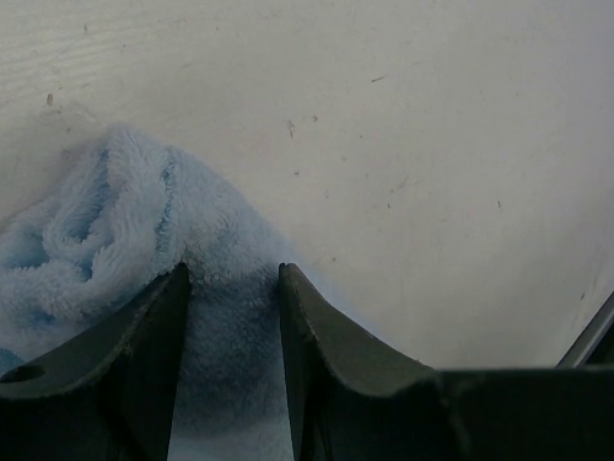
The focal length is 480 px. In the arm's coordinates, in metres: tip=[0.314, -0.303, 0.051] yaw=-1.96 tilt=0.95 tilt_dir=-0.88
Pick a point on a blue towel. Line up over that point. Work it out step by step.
Blue towel: at (138, 209)
Going straight down, the gripper lands at: (224, 268)
Offset right in the picture ≈ -0.026 m
Offset up in the picture ≈ 0.019 m
Picture right, in the arm's axes = (cos(yaw), sin(yaw)) = (cos(-1.96), sin(-1.96)) = (-0.379, -0.925)
Picture up, in the arm's axes = (-sin(yaw), cos(yaw)) = (0.925, -0.379)
Move = offset right * picture right + offset up * picture up = -0.026 * (-0.379, -0.925) + 0.019 * (0.925, -0.379) = (0.027, 0.017) m
New position = tip + move = (0.314, -0.303) + (0.027, 0.017) = (0.341, -0.286) m
Distance to move = sqrt(0.027^2 + 0.017^2) = 0.032 m
Already lined up (within 0.02 m)? 0.032 >= 0.02, so no
